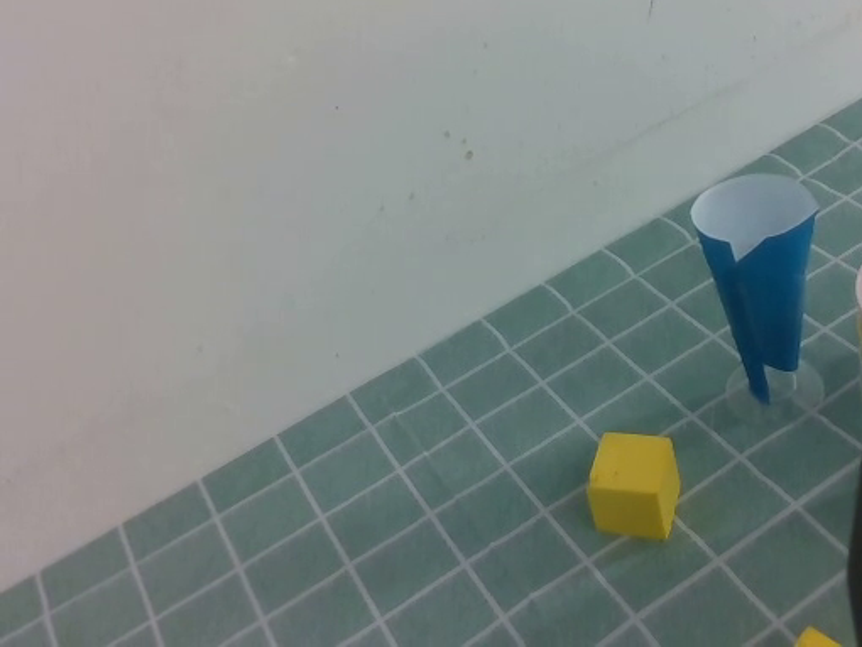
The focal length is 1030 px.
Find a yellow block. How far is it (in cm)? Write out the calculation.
Position in the image: (632, 490)
Edge pixels: (628, 535), (640, 434)
Size in pixels = √((640 - 628)² + (535 - 434)²) = 102 px
Physical size ≈ 5.0 cm
Distance = focal length × physical size / size in pixels = 1030 × 5.0 / 102 = 50.5 cm
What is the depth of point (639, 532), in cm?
51.5
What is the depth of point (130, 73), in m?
0.504
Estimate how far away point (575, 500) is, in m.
0.546
